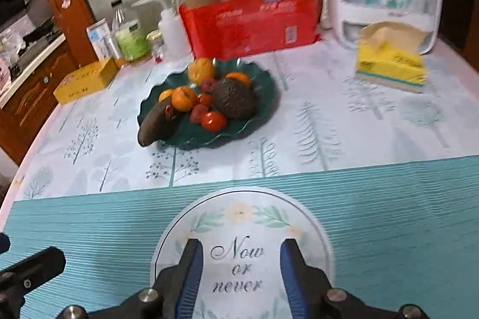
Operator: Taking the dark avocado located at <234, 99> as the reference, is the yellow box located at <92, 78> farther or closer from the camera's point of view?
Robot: Farther.
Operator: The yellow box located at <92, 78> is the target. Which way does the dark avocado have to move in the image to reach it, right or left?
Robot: Left.
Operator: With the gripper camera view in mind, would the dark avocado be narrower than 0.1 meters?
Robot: Yes.
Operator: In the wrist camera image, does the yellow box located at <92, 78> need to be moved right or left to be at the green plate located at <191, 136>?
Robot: Right.
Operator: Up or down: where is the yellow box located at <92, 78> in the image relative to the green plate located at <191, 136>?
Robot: Up.
